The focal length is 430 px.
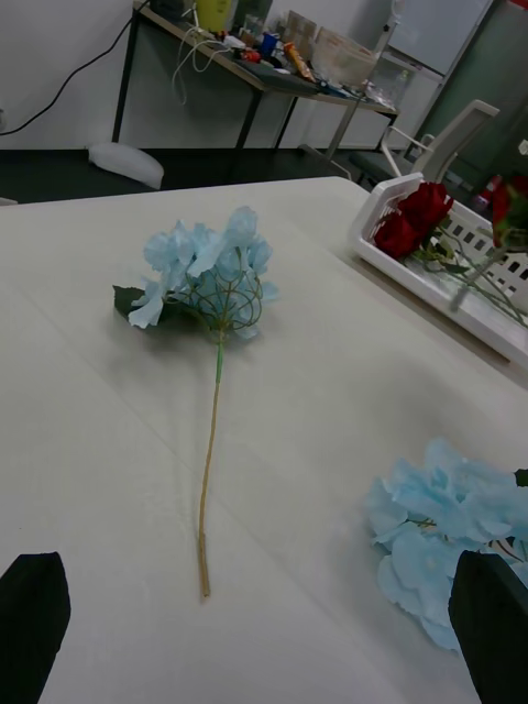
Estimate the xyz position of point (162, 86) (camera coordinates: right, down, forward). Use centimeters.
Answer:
(-52.9, -142.1, 227.9)

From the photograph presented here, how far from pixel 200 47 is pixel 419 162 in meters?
1.278

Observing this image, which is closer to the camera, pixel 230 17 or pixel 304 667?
pixel 304 667

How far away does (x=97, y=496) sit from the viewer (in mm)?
282

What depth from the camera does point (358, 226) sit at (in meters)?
0.681

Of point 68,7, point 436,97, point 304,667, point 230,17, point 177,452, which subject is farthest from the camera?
point 436,97

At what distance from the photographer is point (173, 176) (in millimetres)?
2444

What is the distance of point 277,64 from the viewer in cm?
209.1

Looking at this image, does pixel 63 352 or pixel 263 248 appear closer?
pixel 63 352

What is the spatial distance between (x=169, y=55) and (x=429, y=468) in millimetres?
2543

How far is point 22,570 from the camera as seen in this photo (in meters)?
0.091

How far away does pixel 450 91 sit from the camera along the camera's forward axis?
4775mm

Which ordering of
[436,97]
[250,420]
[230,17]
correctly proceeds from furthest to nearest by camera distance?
[436,97] > [230,17] > [250,420]

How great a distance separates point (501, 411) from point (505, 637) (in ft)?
1.768

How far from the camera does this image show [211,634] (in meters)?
0.250

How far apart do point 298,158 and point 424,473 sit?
380.7 centimetres

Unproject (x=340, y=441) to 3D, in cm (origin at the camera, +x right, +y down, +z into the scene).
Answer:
(7.4, 8.4, 40.4)

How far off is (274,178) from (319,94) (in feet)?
3.426

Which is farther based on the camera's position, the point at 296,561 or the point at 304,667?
the point at 296,561

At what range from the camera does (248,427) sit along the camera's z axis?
1.229ft

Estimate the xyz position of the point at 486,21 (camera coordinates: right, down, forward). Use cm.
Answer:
(233.8, -344.5, 443.8)

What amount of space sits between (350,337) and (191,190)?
13.76 inches

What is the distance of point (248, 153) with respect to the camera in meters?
3.281
